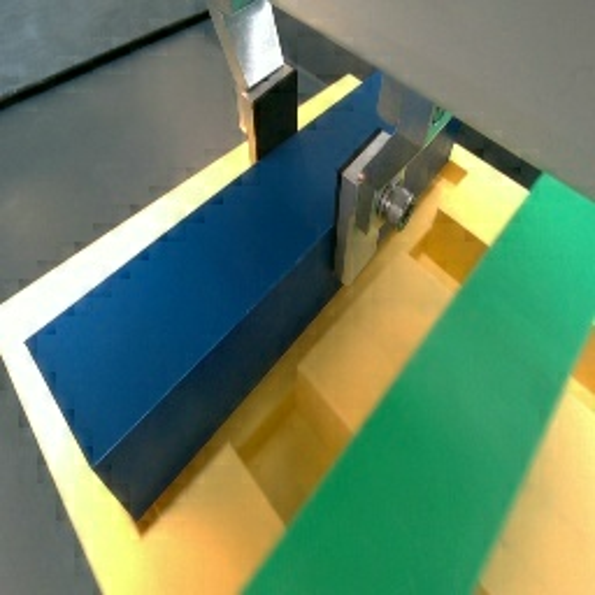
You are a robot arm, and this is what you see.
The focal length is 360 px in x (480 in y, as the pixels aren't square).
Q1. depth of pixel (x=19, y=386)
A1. Approx. 13.0 centimetres

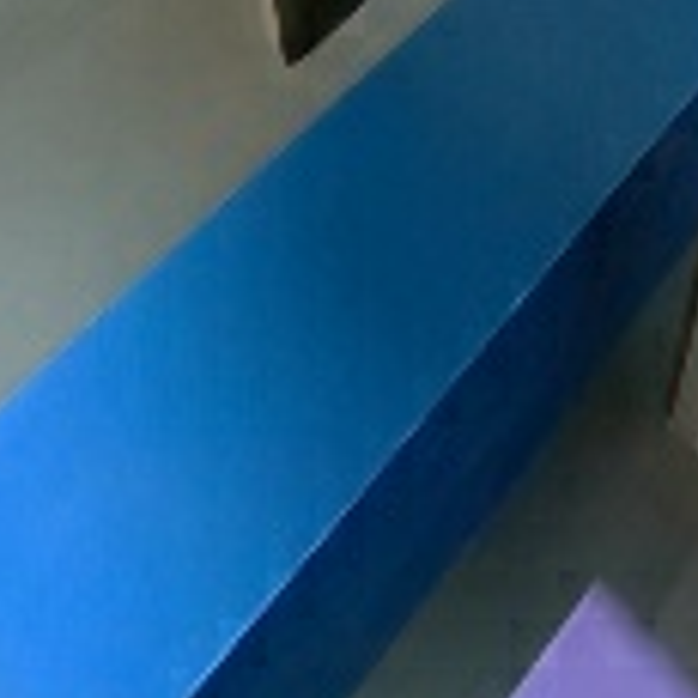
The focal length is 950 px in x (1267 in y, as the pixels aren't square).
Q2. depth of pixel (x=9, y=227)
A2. Approx. 17.8 centimetres

